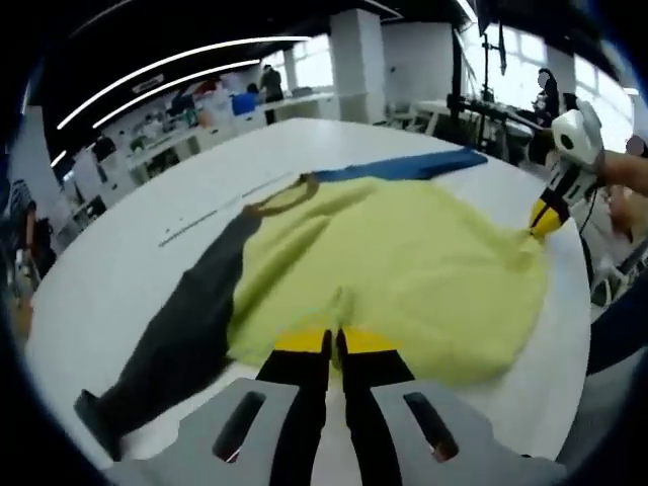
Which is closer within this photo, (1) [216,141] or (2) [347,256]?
(2) [347,256]

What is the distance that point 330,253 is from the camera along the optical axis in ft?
0.761

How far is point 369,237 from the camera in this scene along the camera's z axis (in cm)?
24.6

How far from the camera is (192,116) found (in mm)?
3778

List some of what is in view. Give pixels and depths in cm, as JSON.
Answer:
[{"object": "white pillar", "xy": [357, 56], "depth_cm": 280.7}]

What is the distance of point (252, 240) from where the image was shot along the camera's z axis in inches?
9.64

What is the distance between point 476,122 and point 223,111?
2448 mm

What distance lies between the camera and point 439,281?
0.622ft

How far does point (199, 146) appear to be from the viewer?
169.6 centimetres

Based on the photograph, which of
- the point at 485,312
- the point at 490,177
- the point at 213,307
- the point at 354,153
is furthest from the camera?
the point at 354,153

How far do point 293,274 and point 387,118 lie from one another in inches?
134.70

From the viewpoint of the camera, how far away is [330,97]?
8.238 ft

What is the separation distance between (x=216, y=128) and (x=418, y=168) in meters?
2.123

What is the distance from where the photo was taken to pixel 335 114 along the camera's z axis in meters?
2.720

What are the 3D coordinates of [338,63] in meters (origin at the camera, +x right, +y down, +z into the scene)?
(0.111, -3.417, 3.137)

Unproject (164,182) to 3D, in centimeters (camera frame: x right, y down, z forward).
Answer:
(-55.7, -18.8, 53.2)

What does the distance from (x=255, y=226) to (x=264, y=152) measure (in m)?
0.368

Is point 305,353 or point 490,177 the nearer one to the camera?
point 305,353
